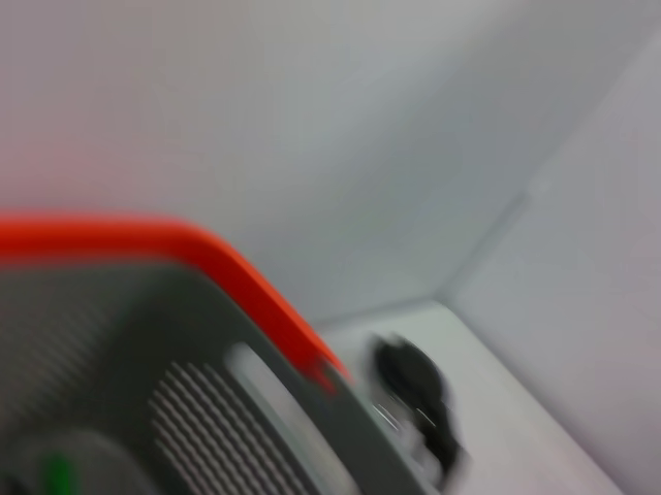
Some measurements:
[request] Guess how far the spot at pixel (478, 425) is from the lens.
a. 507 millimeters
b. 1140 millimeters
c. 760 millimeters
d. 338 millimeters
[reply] c.
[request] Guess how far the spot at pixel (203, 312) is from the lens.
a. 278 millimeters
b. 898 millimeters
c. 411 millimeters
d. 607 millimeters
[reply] c.
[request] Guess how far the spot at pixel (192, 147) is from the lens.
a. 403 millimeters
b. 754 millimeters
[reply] a.
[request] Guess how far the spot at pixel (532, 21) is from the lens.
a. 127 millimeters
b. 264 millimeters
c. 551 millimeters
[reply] c.
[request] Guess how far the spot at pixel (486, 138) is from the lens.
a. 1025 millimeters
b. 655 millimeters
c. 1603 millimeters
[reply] b.
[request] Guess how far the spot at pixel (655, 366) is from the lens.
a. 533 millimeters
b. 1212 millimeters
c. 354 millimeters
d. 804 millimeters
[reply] d.
